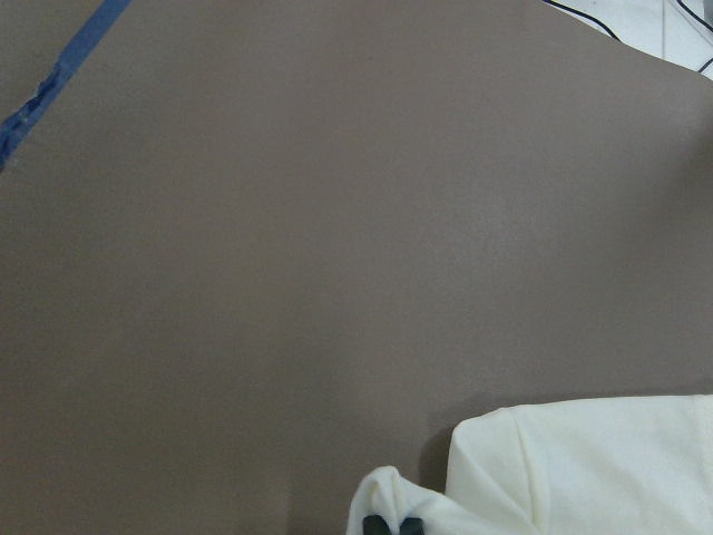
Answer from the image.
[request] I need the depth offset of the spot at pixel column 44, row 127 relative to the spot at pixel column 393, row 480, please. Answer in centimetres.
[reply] About 4.2 cm.
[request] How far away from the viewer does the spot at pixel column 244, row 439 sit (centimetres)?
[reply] About 18.8 cm.
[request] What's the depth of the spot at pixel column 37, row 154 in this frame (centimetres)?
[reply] About 20.7 cm.
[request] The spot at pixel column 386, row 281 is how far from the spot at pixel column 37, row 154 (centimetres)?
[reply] About 15.2 cm.
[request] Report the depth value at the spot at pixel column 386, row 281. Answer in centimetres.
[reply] About 23.0 cm.
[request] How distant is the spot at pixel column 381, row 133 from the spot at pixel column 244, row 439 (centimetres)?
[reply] About 15.9 cm.
